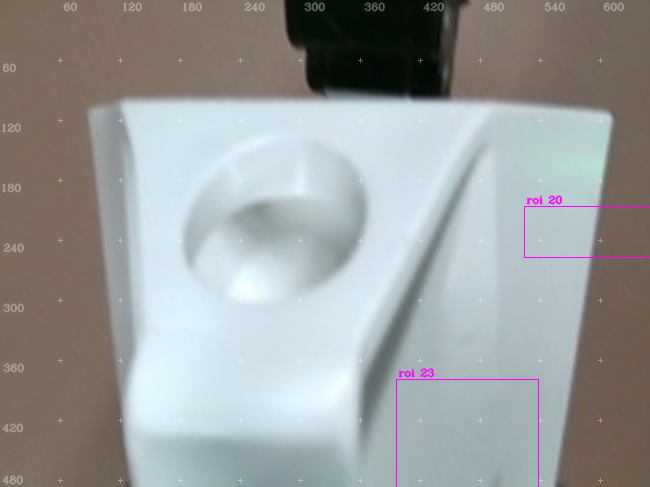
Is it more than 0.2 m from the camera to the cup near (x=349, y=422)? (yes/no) No.
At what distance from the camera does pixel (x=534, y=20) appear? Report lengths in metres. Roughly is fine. Approximately 0.61 m.
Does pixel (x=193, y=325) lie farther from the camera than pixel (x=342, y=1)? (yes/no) No.
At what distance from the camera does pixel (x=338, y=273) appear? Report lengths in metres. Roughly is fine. Approximately 0.10 m.
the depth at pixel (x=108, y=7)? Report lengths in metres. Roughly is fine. Approximately 0.60 m.
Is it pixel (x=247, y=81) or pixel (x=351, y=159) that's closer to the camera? Pixel (x=351, y=159).
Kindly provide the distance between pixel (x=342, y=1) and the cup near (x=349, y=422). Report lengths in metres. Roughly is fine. Approximately 0.11 m.
